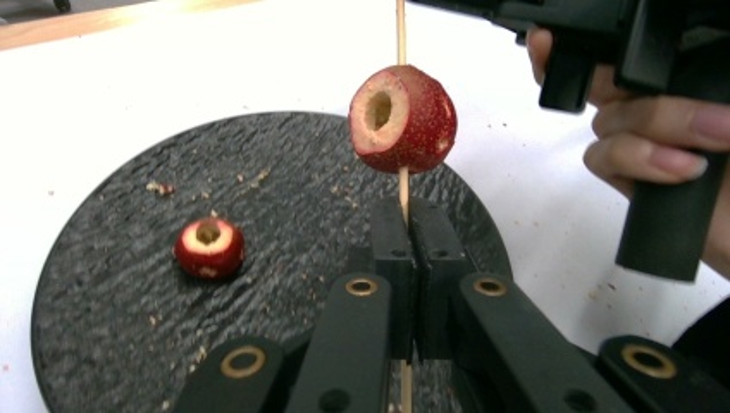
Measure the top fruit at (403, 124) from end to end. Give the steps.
Physical size ≈ 2.2 cm
Edges: (403, 66), (403, 166)
Size in the image = 166 - 66 = 100 px
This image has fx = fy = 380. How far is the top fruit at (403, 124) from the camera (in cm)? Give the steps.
Depth = focal length * physical size / size in the image = 380 * 2.2 / 100 = 8.4 cm
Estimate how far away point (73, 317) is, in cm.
14.3
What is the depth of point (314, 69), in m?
0.329
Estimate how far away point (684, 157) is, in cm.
12.1
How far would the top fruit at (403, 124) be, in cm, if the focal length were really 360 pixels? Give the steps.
Depth = focal length * physical size / size in the image = 360 * 2.2 / 100 = 7.9 cm
